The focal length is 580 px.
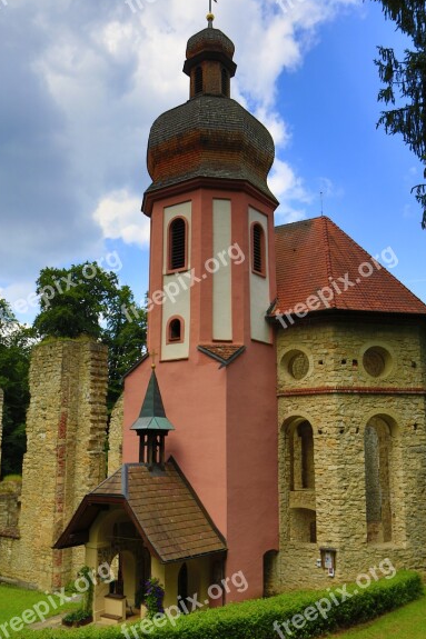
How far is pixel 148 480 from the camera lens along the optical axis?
43.5 ft

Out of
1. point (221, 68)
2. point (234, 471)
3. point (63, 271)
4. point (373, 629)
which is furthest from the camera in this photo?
point (63, 271)

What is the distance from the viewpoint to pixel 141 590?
13230 millimetres

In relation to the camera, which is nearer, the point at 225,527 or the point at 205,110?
the point at 225,527

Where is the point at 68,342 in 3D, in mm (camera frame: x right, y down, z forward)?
(-4578, 740, 18350)

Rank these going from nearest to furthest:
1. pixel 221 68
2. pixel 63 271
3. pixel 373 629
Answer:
pixel 373 629 → pixel 221 68 → pixel 63 271

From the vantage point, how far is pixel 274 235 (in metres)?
17.2

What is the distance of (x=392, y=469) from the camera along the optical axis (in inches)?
594

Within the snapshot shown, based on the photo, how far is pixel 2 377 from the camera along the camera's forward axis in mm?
31390

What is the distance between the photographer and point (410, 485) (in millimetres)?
14852

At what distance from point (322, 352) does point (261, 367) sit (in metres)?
1.63

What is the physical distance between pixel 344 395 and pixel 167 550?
233 inches

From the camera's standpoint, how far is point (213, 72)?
58.4ft

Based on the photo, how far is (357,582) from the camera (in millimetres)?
13672

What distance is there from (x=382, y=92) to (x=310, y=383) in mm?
7211

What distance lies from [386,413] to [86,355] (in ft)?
30.3

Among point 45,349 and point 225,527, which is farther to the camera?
point 45,349

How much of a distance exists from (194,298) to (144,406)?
3136 millimetres

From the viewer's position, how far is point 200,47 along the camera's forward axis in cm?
1787

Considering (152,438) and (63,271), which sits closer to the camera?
(152,438)

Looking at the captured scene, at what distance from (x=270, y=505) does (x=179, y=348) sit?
469cm

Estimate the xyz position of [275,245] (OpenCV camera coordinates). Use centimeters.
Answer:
(193, -230, 1796)

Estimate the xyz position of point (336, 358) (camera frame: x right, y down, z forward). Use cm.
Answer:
(319, 101, 1500)
